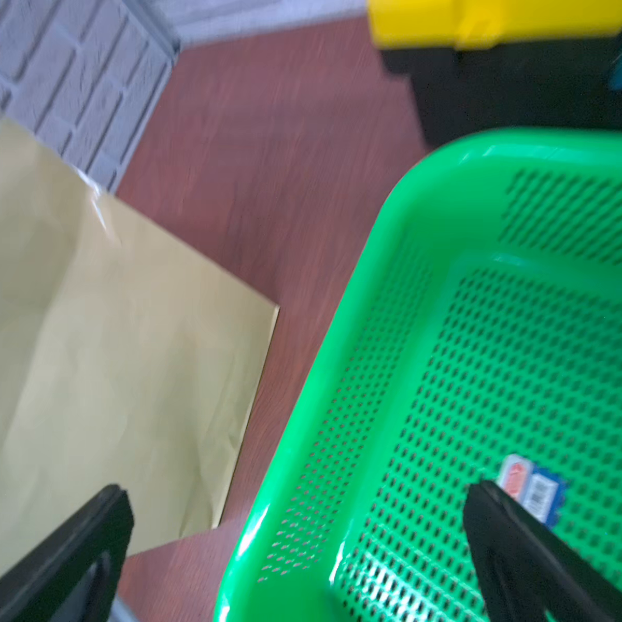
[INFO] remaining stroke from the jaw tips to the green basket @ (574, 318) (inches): 6.2
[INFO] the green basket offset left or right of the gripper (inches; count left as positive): -7.5
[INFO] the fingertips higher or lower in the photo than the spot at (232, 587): higher
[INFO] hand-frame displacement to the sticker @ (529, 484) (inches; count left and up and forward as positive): -5.9, -4.5, 3.8
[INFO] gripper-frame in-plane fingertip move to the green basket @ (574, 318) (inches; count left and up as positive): -7.5, -1.2
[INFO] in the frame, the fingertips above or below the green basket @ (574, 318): below
